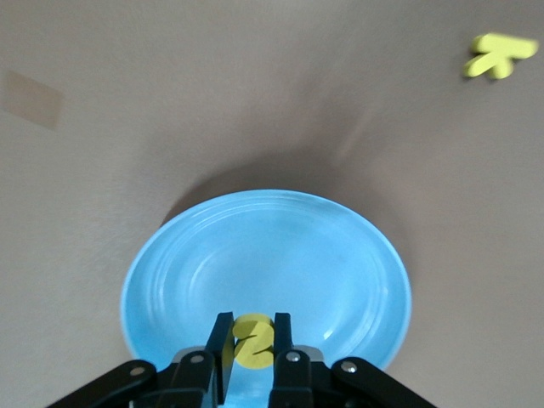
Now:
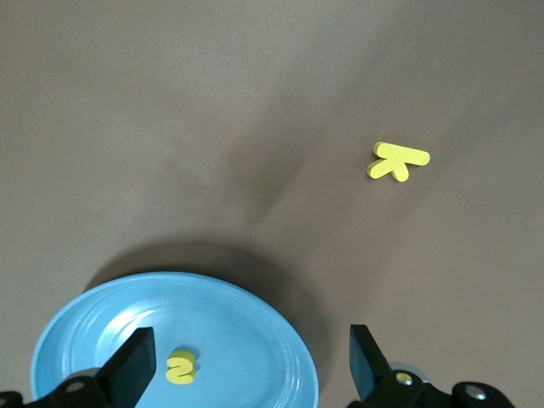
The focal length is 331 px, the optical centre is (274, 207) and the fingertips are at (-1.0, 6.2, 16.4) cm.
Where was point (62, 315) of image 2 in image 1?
[144, 253]
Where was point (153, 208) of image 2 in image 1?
[228, 131]
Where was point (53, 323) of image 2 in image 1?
[136, 262]
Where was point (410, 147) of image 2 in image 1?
[514, 38]
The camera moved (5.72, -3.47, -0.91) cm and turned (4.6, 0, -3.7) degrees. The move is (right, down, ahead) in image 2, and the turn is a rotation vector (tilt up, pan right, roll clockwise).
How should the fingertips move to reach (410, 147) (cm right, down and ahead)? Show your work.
In image 1: (514, 38)
Lens distortion: small
Corrected for the turn = (514, 38) rotated by (-4.6, 0, 3.7) degrees = (515, 85)
Disparity in x = 515 − 410 = 105 px
Pixels from centre = 515 − 274 = 241 px
Depth = (focal length × move right − pixels from centre × move ahead) ÷ disparity = (331 × 5.72 − 241 × (-0.91)) ÷ 105 = (1893.32 − (-219.31)) ÷ 105 = 2112.63 ÷ 105 = 20.1 cm
Right of the camera = (x − centre x) × depth ÷ focal length = (410 − 274) × 20.1 ÷ 331 = 8.3 cm
Down from the camera = (y − centre y) × depth ÷ focal length = (147 − 207) × 20.1 ÷ 331 = -3.6 cm
Offset = (right, down, depth) − fingertips = (8.3, -3.6, 20.1) − (-1.0, 6.2, 16.4) = (9.3, -9.8, 3.7) cm
Between the fingers? no
